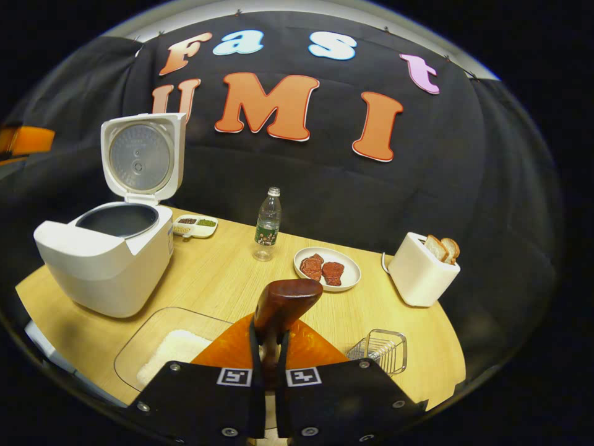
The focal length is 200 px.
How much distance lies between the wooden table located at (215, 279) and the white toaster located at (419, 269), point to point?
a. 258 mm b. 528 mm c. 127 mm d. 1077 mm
b
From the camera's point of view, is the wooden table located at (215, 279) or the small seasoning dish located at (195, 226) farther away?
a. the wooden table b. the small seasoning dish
b
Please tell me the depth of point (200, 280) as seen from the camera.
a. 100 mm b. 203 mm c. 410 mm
c
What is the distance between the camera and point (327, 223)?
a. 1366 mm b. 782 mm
b
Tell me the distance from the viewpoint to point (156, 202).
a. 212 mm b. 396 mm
b
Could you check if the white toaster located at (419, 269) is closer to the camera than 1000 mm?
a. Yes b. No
a
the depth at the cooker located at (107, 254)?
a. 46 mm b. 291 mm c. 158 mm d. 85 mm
c
